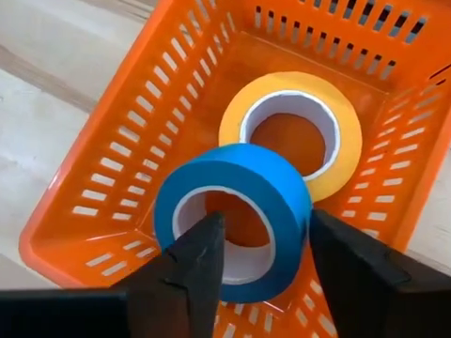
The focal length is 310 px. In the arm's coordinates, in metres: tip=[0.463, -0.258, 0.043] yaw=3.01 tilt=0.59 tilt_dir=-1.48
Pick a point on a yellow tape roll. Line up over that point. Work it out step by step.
Yellow tape roll: at (294, 93)
Going straight down, the gripper lands at: (272, 221)
Offset right in the picture ≈ 0.010 m
Offset up in the picture ≈ 0.055 m
Picture right, in the arm's axes = (cos(yaw), sin(yaw)) = (cos(3.01), sin(3.01)) = (-0.991, 0.131)
Picture up, in the arm's axes = (-sin(yaw), cos(yaw)) = (-0.131, -0.991)
Move = offset right × picture right + offset up × picture up = 0.010 × (-0.991, 0.131) + 0.055 × (-0.131, -0.991) = (-0.017, -0.053) m
Target = tip + move = (0.463, -0.258) + (-0.017, -0.053) = (0.446, -0.311) m
Length of the move = √((-0.017)² + (-0.053)²) = 0.056 m
Lined up before moving (within 0.02 m)? 0.056 ≥ 0.02, so no
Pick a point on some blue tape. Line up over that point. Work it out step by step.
Blue tape: at (240, 169)
Going straight down, the gripper lands at: (272, 221)
Offset right in the picture ≈ -0.009 m
Offset up in the picture ≈ 0.016 m
Picture right, in the arm's axes = (cos(yaw), sin(yaw)) = (cos(3.01), sin(3.01)) = (-0.991, 0.131)
Picture up, in the arm's axes = (-sin(yaw), cos(yaw)) = (-0.131, -0.991)
Move = offset right × picture right + offset up × picture up = -0.009 × (-0.991, 0.131) + 0.016 × (-0.131, -0.991) = (0.007, -0.017) m
Target = tip + move = (0.463, -0.258) + (0.007, -0.017) = (0.470, -0.275) m
Length of the move = √(0.007² + (-0.017)²) = 0.018 m
Lined up before moving (within 0.02 m)? 0.018 < 0.02, so yes
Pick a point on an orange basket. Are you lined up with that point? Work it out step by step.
Orange basket: at (398, 51)
Going straight down, the gripper lands at: (272, 221)
Offset right in the picture ≈ 0.056 m
Offset up in the picture ≈ 0.074 m
Picture right, in the arm's axes = (cos(yaw), sin(yaw)) = (cos(3.01), sin(3.01)) = (-0.991, 0.131)
Picture up, in the arm's axes = (-sin(yaw), cos(yaw)) = (-0.131, -0.991)
Move = offset right × picture right + offset up × picture up = 0.056 × (-0.991, 0.131) + 0.074 × (-0.131, -0.991) = (-0.065, -0.066) m
Target = tip + move = (0.463, -0.258) + (-0.065, -0.066) = (0.398, -0.324) m
Length of the move = √((-0.065)² + (-0.066)²) = 0.093 m
Lined up (within 0.02 m)? 0.093 ≥ 0.02, so no
